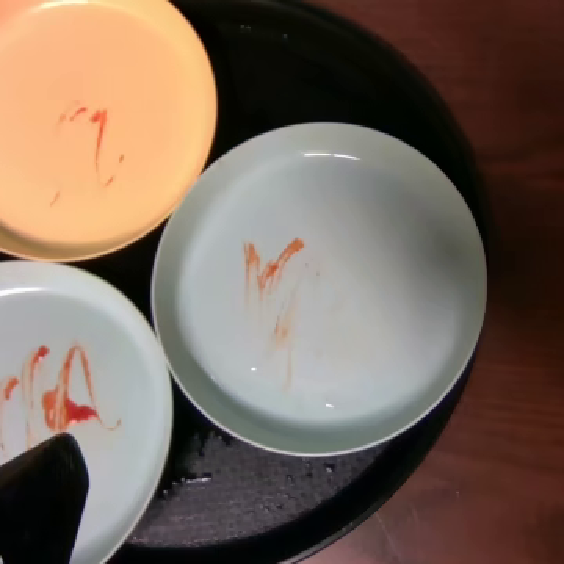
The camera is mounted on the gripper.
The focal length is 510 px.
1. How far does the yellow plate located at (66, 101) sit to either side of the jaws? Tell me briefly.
For the yellow plate: 16.3 centimetres left.
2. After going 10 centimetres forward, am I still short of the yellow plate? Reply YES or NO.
YES
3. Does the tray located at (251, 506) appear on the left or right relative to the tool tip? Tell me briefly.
Left, I think.
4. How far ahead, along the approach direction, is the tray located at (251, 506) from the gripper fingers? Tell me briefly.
About 13.0 centimetres, forward only.
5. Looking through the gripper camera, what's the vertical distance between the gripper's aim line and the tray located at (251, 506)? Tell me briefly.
15.8 centimetres down in the tool frame.
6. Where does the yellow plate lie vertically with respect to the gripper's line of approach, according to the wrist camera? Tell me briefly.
Shift 4.1 centimetres up to line up.
